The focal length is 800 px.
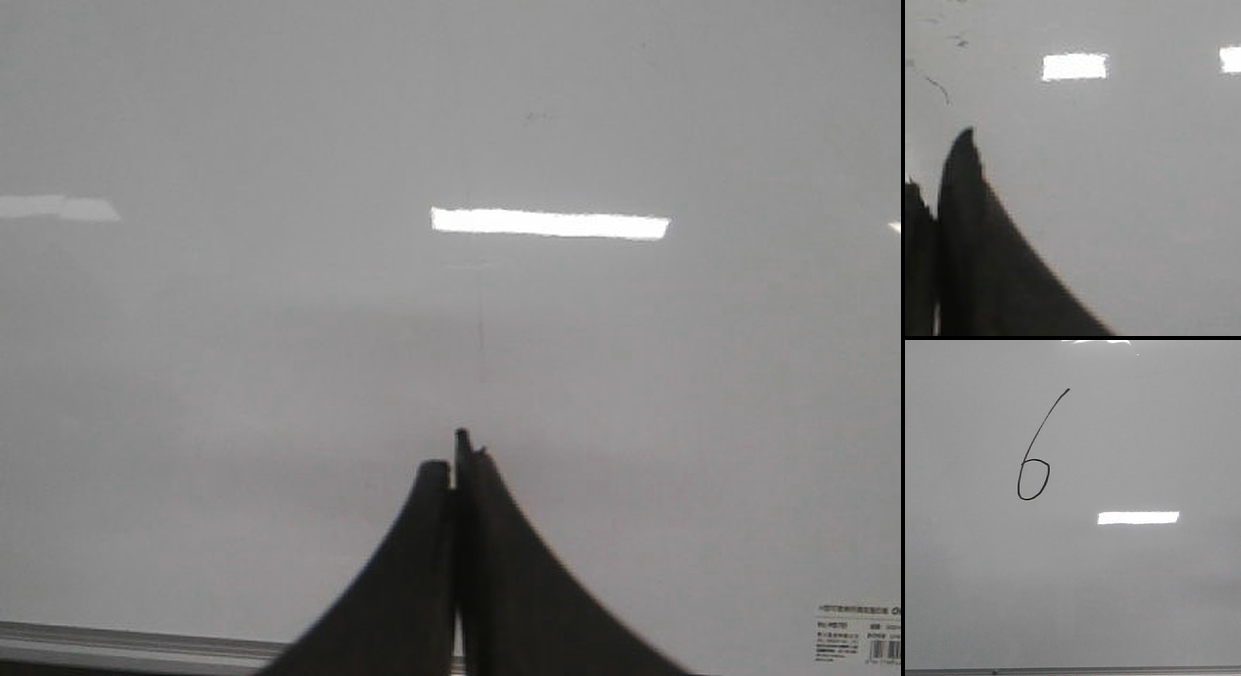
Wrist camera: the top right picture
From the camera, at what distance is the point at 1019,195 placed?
0.321 m

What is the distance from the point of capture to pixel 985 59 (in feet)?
1.049

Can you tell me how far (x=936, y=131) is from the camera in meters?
0.318

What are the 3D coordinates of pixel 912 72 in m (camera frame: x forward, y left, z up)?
(0.317, 0.064, 0.038)

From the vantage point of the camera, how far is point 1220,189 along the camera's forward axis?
330mm

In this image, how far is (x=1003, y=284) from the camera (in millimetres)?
92

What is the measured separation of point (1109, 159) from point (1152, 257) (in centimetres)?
4.0

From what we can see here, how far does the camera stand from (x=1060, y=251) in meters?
0.323

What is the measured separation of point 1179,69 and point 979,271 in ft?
0.804

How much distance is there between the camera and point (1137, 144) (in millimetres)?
326

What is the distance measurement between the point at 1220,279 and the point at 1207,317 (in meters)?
0.015

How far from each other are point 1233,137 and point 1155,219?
0.045 metres

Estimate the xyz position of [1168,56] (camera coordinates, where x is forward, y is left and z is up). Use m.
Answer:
(0.327, -0.038, 0.045)

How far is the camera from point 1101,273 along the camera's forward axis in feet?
1.064

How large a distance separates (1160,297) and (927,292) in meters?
0.228

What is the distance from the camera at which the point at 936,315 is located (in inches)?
4.44

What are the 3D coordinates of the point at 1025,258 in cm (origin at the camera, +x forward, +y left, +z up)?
(9.9, 0.6, -1.1)
